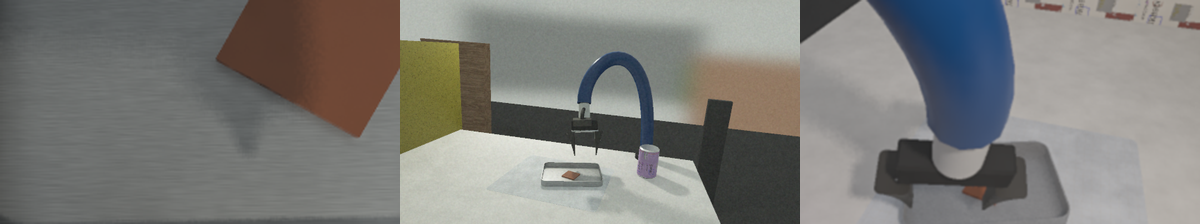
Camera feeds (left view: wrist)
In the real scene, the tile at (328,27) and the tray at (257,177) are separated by 0.050 m, point to point.
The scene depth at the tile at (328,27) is 0.172 m.
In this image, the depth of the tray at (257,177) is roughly 0.172 m.
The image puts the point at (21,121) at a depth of 0.177 m.
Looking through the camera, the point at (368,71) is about 0.170 m away.
